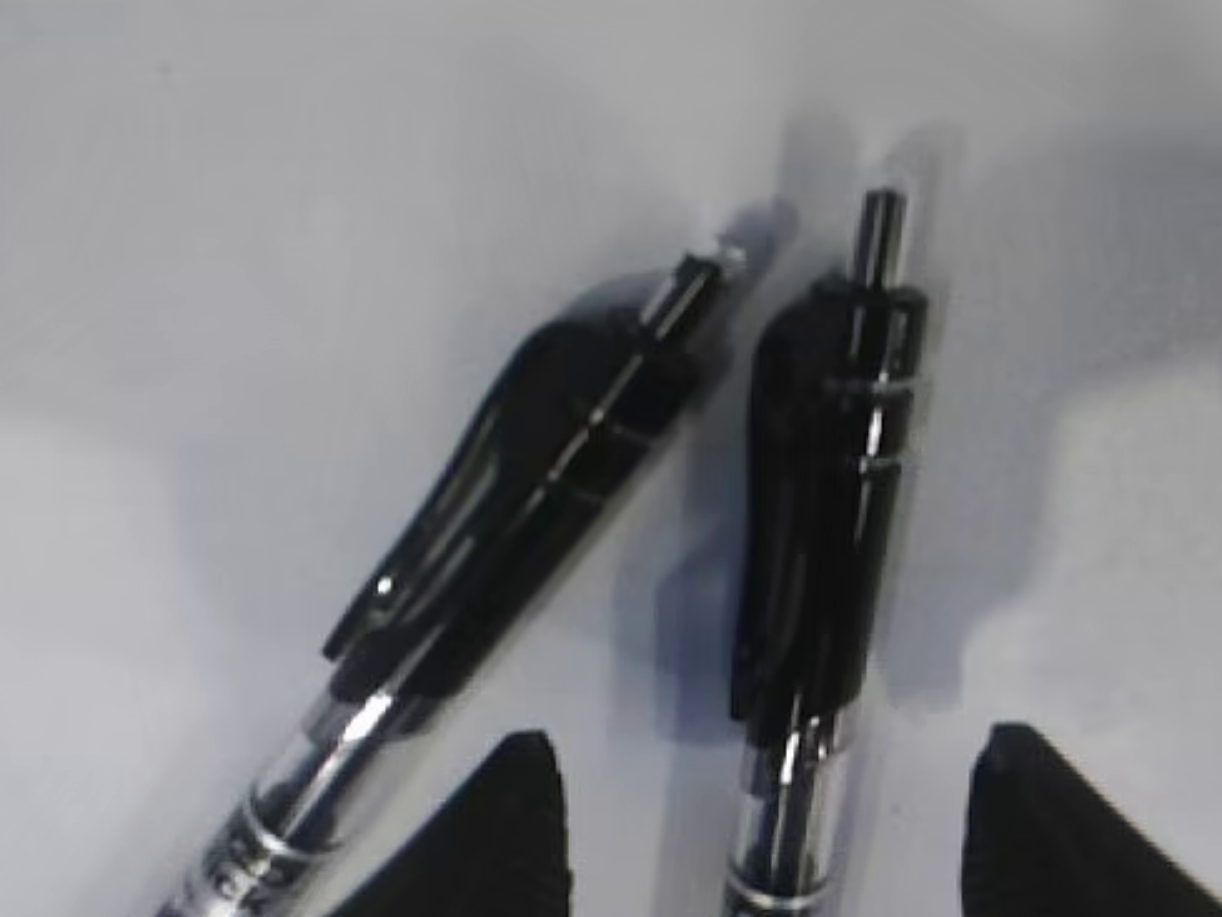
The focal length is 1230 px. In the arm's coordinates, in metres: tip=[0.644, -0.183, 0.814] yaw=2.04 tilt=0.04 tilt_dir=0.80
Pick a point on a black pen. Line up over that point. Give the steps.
Black pen: at (592, 392)
Going straight down, the gripper lands at: (757, 715)
Error right in the image ≈ -0.016 m
Error up in the image ≈ 0.034 m
Image right, in the arm's axes = (cos(yaw), sin(yaw)) = (cos(2.04), sin(2.04)) = (-0.452, 0.892)
Image up, in the arm's axes = (-sin(yaw), cos(yaw)) = (-0.892, -0.452)
Move = error right × image right + error up × image up = -0.016 × (-0.452, 0.892) + 0.034 × (-0.892, -0.452) = (-0.023, -0.030) m
Goal = tip + move = (0.644, -0.183) + (-0.023, -0.030) = (0.621, -0.213) m
Distance to move = √((-0.023)² + (-0.030)²) = 0.038 m
Lined up before moving (within 0.02 m)? 0.038 ≥ 0.02, so no
